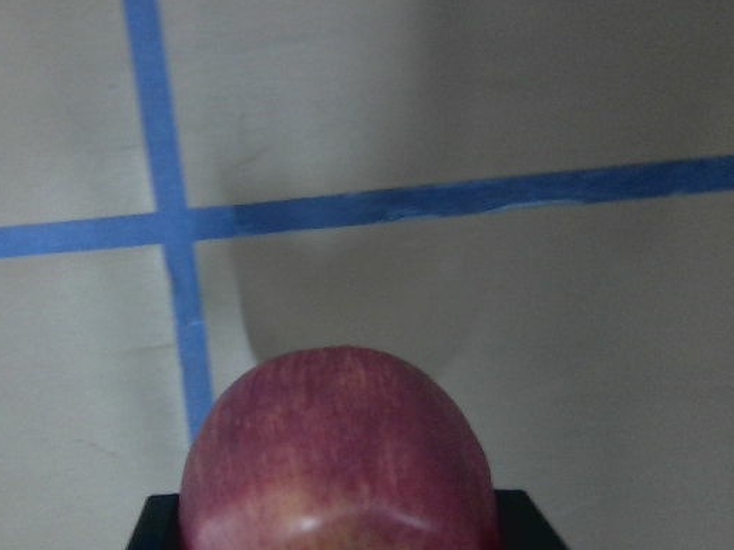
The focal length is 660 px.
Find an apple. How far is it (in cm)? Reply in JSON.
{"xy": [337, 503], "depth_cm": 12.0}
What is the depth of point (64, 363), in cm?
21.9
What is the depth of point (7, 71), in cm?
19.0
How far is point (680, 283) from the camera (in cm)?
19.4
